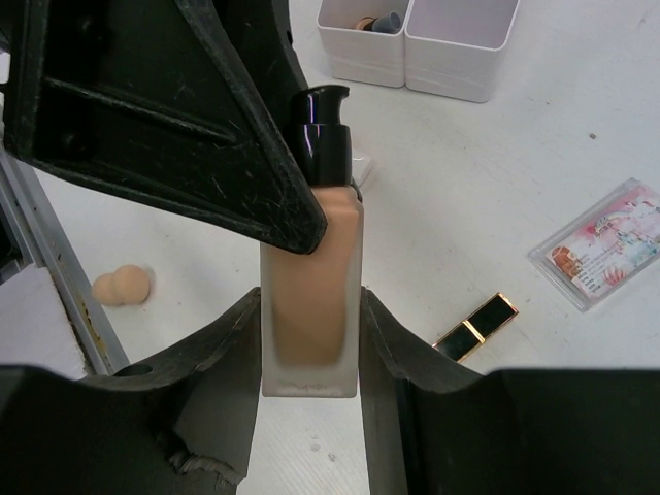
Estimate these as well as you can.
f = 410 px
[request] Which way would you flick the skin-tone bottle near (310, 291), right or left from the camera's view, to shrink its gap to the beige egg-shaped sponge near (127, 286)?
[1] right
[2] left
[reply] 2
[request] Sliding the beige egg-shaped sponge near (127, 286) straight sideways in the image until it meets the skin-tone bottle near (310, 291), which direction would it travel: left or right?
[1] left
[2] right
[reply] 2
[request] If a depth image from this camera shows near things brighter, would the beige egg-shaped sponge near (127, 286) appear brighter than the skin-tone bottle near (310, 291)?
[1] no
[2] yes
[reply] 1
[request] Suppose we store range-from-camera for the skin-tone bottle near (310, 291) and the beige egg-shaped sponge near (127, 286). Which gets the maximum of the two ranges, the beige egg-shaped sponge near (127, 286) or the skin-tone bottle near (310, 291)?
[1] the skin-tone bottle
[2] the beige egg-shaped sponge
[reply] 2
